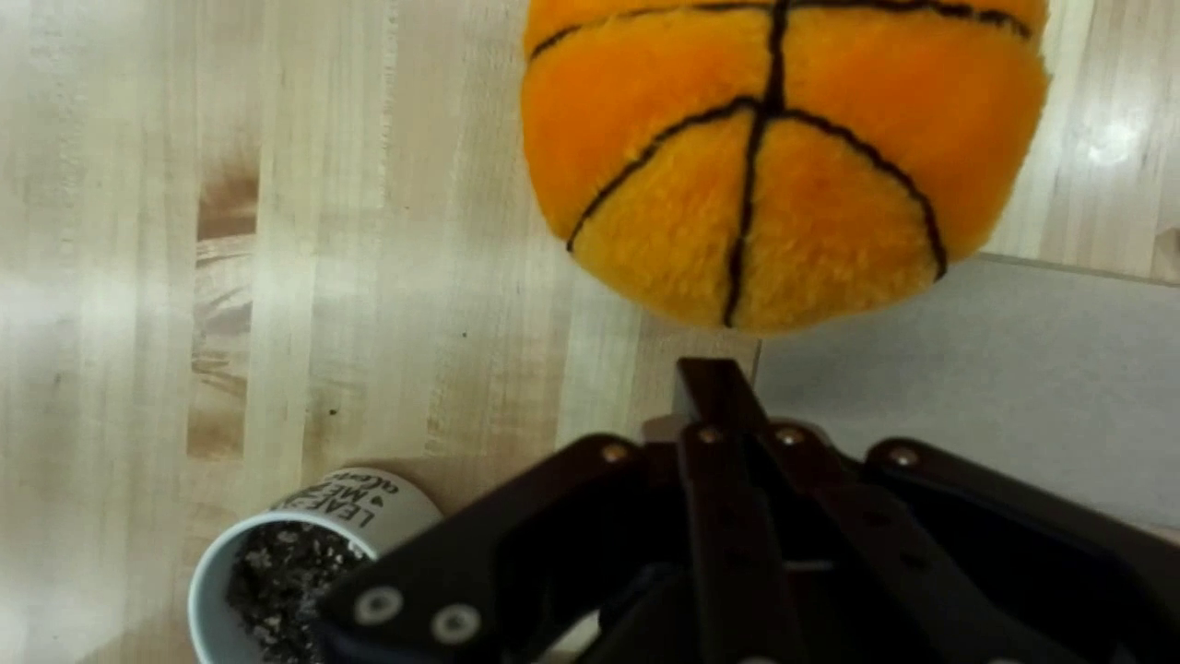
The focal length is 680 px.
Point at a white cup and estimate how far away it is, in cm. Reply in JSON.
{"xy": [396, 502], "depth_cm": 25.2}
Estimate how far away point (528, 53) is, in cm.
18.6
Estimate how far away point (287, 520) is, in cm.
24.4
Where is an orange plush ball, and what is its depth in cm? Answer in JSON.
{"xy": [829, 183], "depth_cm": 14.2}
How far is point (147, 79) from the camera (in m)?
0.272
